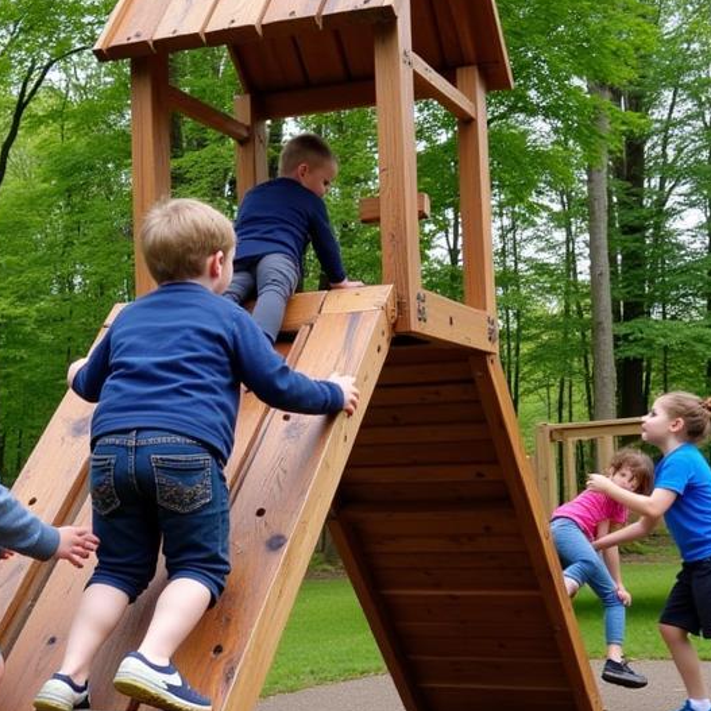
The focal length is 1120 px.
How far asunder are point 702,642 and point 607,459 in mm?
2357

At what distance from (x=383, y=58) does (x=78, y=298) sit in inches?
597

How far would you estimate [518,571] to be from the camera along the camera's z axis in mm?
5510

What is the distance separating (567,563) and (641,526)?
1.54 meters

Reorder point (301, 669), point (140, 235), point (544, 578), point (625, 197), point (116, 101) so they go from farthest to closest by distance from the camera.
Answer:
point (625, 197), point (116, 101), point (301, 669), point (544, 578), point (140, 235)

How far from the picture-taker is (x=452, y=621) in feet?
19.2

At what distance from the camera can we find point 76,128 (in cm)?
1687

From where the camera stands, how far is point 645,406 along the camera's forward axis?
2695 cm

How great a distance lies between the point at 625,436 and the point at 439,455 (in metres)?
7.20

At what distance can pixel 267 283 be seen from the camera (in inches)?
171

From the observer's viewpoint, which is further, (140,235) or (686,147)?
(686,147)

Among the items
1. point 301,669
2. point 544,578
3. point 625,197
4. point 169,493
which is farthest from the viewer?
point 625,197

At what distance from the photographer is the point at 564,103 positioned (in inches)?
553

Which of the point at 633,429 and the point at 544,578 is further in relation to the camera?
the point at 633,429

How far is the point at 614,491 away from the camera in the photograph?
5815 millimetres

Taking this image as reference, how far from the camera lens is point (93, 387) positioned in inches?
132

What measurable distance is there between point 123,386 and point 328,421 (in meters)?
0.85

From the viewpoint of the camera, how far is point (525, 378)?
27.7 m

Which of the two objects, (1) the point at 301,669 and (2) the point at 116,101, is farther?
(2) the point at 116,101

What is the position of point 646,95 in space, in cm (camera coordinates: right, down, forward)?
(644, -577, 2580)

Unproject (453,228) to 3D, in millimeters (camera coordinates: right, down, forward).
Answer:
(1908, -2473, 22310)

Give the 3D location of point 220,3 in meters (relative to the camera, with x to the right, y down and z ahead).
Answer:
(-0.53, -1.36, 4.36)

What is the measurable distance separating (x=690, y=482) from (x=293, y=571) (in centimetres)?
333
